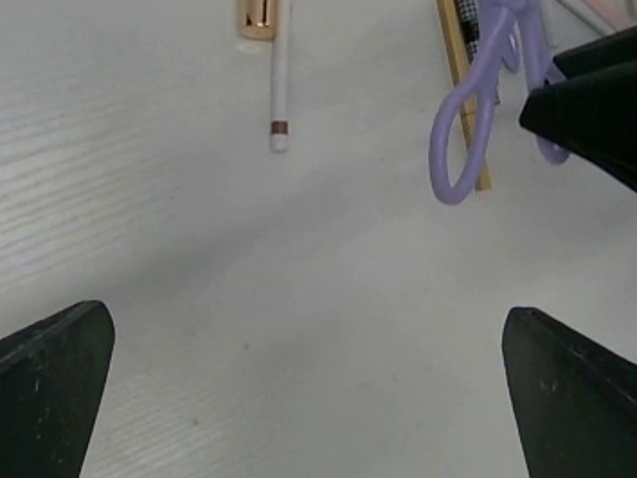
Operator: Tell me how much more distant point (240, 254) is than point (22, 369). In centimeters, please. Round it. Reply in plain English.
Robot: My estimate is 21 centimetres.
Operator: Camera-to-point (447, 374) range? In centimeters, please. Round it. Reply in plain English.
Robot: Roughly 35 centimetres from the viewpoint.
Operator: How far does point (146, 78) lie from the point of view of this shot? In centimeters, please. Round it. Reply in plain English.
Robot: It's 31 centimetres away.
